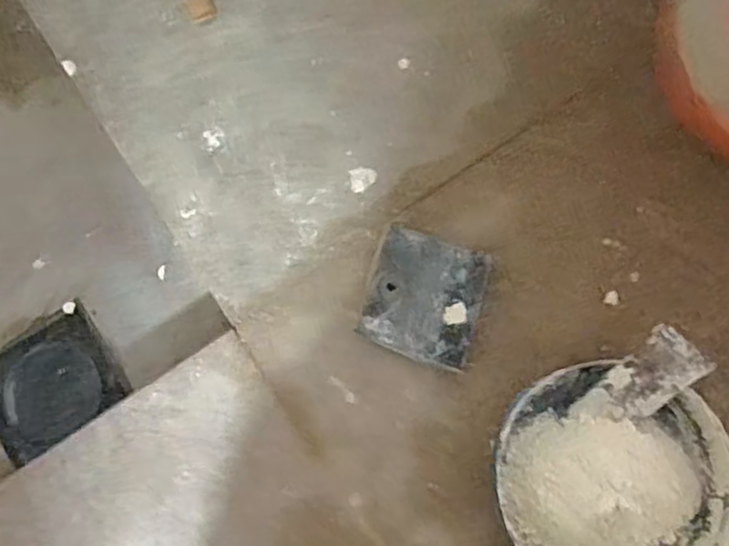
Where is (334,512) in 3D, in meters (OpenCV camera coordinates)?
(-0.019, 0.152, 0.425)

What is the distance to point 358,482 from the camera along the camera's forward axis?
42.8 centimetres

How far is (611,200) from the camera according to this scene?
0.459 metres

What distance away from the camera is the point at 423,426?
43.5cm

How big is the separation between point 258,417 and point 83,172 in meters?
0.267

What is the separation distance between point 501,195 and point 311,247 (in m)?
0.134

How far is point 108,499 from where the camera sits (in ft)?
1.406

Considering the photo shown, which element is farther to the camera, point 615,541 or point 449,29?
point 449,29

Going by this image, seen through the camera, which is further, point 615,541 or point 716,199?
point 716,199

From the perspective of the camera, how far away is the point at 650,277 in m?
0.451

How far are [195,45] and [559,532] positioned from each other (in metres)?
0.408

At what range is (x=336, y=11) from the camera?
485 mm

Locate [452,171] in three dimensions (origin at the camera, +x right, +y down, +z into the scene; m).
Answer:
(0.061, -0.070, 0.462)

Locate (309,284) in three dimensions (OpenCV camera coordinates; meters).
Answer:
(-0.037, 0.008, 0.449)

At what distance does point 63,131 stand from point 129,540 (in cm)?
33.4

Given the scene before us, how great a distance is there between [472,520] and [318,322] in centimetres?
16.0

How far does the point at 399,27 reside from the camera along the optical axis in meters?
0.482

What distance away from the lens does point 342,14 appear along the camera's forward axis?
19.06 inches

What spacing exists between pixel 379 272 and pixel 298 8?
0.675 feet

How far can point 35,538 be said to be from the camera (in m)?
0.421

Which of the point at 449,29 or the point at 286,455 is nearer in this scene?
the point at 286,455
